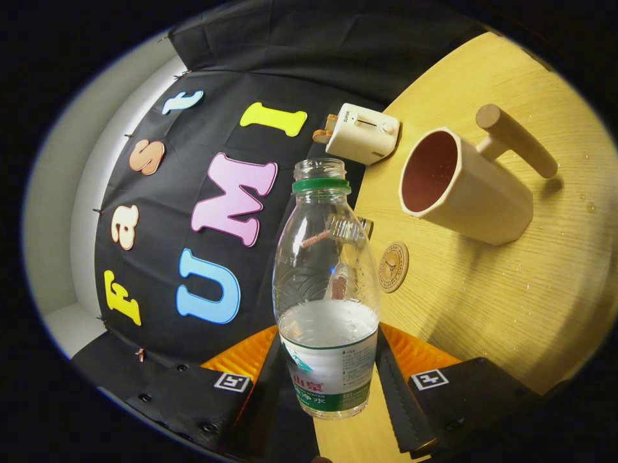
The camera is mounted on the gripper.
Q1. Give me the depth of the black cloth wall at (185, 212).
A1. about 75.7 cm

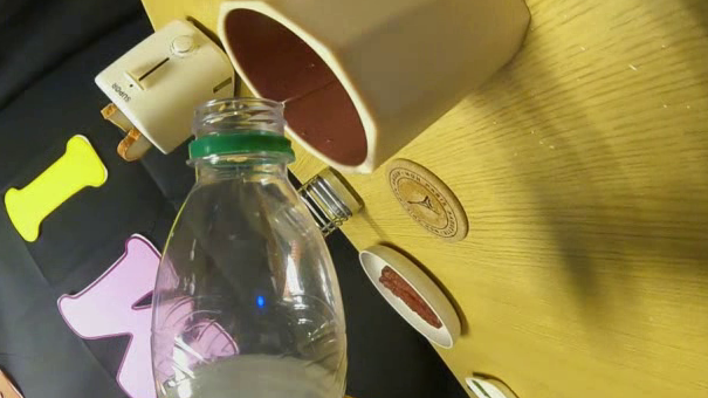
Q2. Give me the depth of the bottle at (249, 336).
A2. about 8.9 cm

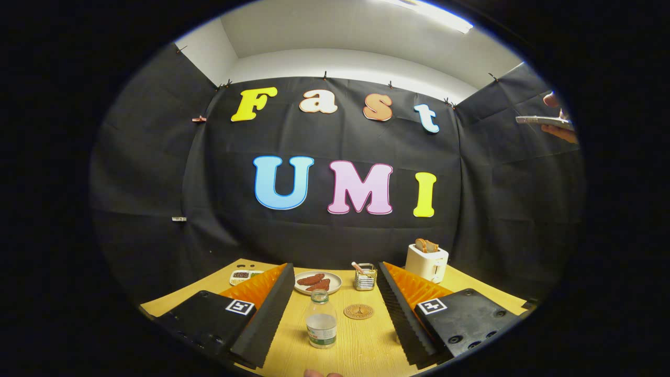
Q3. Give me the depth of the small metal holder at (365, 277).
A3. about 57.6 cm

